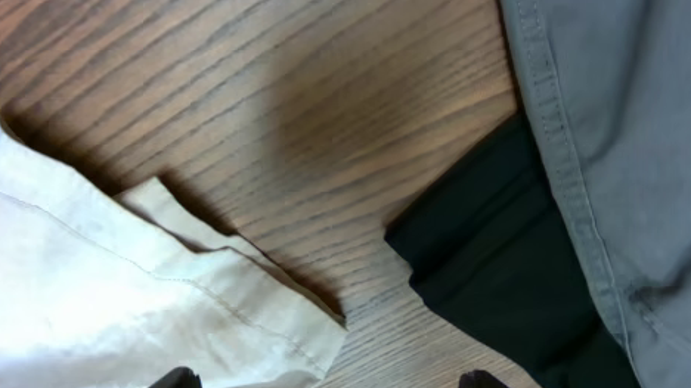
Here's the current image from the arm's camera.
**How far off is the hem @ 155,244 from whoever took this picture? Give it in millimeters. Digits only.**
235

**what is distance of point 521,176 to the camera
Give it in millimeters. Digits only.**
232

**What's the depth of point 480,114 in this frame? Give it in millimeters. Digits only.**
227

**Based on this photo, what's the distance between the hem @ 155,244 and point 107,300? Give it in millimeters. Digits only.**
43

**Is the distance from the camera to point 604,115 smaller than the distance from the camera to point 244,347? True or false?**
True

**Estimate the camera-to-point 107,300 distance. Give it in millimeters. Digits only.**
242

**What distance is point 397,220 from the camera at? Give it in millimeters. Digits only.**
240

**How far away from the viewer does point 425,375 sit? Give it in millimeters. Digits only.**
271

